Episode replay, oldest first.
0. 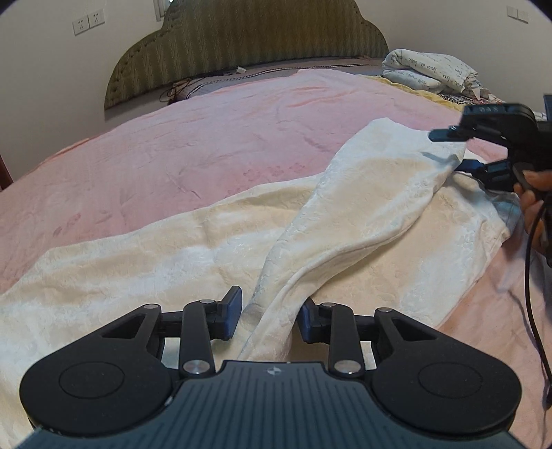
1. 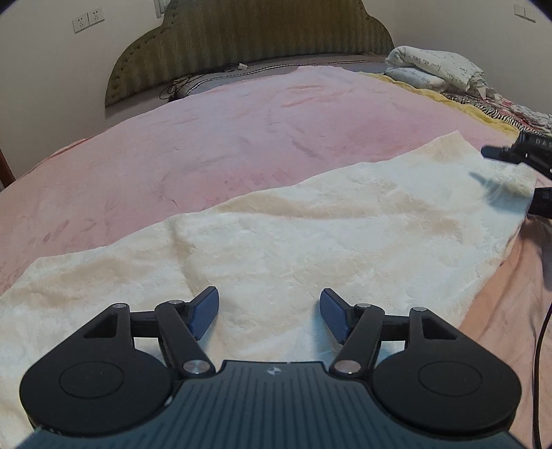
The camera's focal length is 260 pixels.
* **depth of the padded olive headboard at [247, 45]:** 48.1 inches.
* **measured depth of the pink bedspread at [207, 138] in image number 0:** 14.8 inches.
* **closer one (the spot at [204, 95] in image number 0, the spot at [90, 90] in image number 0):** The spot at [204, 95] in image number 0.
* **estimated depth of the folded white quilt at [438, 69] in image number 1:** 27.6 inches.
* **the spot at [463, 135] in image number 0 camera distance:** 7.6 inches.
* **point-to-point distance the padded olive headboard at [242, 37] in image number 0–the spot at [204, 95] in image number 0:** 38.8 inches.
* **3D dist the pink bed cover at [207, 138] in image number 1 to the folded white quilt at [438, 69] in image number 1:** 36.9 inches.
